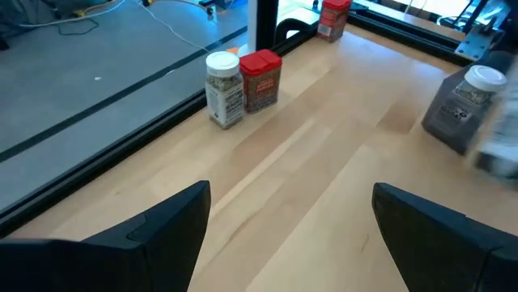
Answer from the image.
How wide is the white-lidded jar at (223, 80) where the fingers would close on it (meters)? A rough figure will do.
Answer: About 0.05 m.
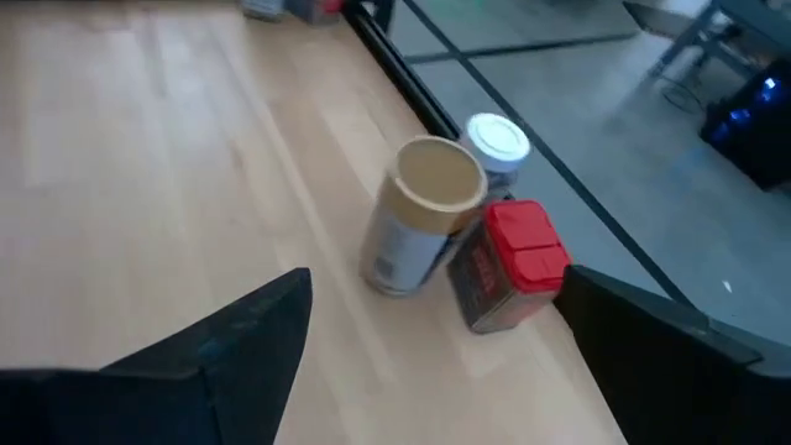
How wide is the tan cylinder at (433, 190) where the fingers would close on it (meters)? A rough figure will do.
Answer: About 0.05 m.
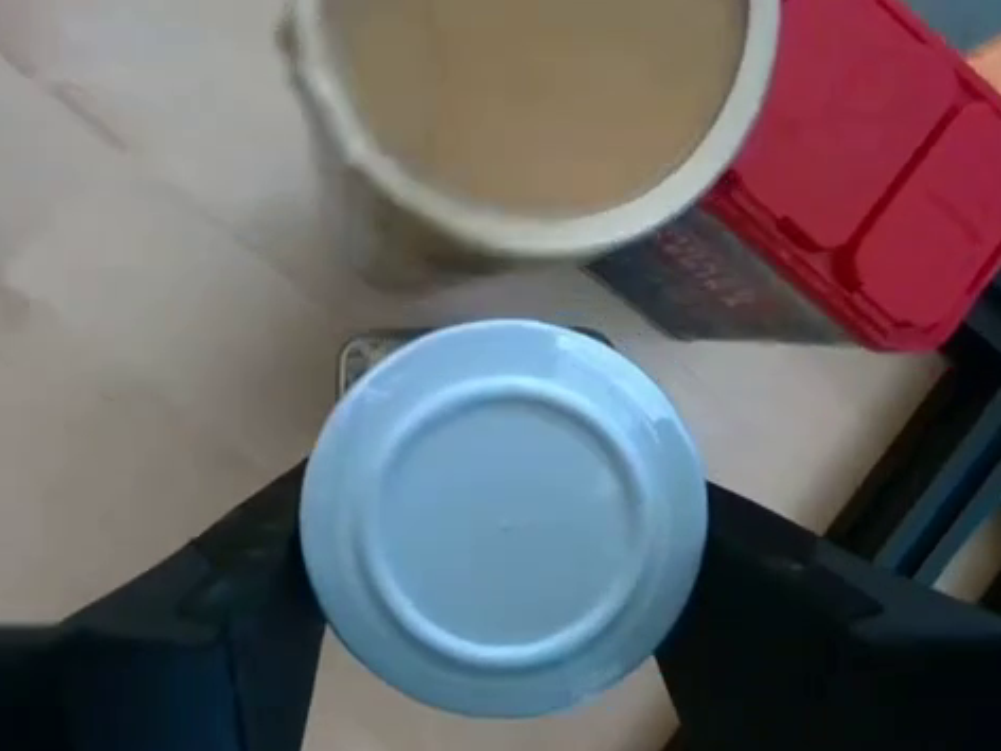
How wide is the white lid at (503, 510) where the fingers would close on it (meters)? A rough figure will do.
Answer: About 0.05 m.
